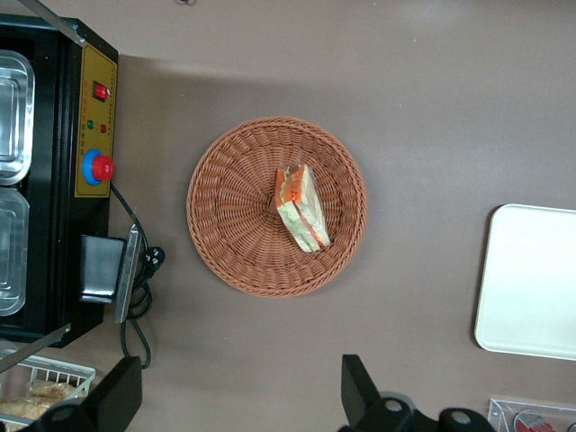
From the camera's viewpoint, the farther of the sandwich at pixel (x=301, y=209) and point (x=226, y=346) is point (x=226, y=346).
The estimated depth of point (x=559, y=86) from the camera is 59.4 cm.
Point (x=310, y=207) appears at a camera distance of 51.2 cm.
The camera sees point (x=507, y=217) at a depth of 60.5 cm.
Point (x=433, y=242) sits 61.5 cm from the camera.
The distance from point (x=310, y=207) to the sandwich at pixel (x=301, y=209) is 2.2 cm.
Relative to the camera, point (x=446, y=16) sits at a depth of 59.2 cm.
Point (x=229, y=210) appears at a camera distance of 60.9 cm.
